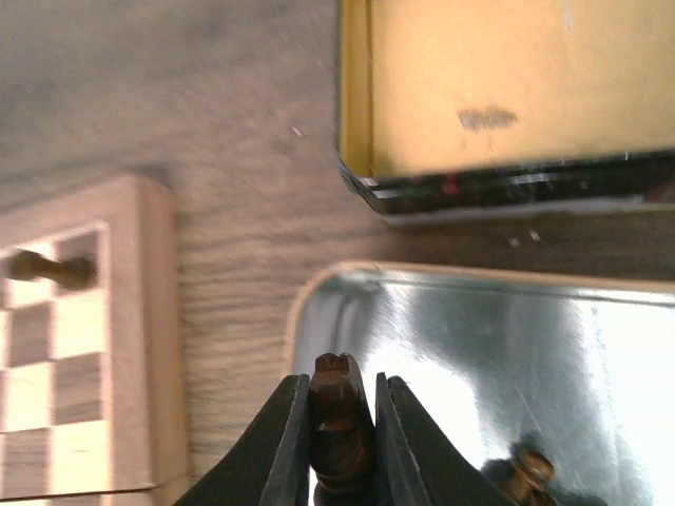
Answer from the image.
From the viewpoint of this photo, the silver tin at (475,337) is 159 mm away.
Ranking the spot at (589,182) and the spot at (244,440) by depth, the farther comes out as the spot at (589,182).
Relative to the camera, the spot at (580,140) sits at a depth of 160 mm.
